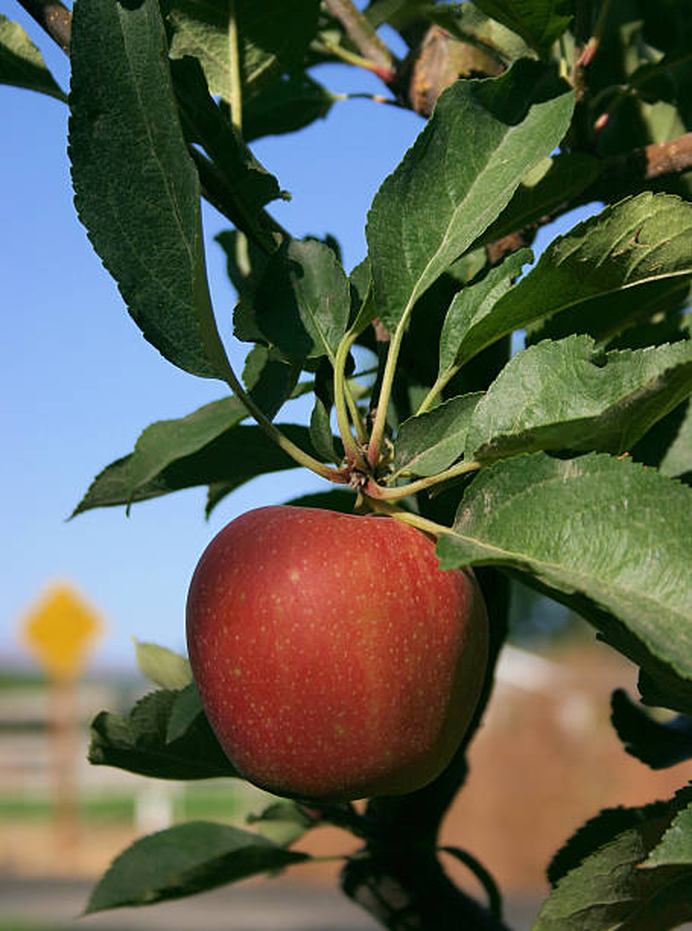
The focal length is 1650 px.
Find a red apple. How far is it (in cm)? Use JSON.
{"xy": [333, 653], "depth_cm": 39.9}
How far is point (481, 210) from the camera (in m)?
0.422
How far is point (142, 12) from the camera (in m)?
0.387
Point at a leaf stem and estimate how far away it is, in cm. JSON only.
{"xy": [387, 391], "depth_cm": 42.7}
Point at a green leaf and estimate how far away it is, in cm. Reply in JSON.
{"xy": [461, 177], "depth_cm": 43.0}
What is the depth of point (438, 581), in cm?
41.1
